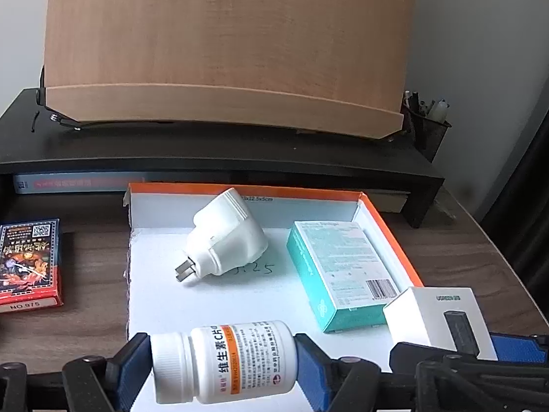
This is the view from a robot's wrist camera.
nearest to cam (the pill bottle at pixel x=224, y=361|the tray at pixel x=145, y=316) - the pill bottle
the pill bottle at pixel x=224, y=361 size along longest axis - 0.05 m
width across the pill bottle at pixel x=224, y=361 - 0.03 m
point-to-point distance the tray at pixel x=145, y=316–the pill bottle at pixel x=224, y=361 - 0.15 m
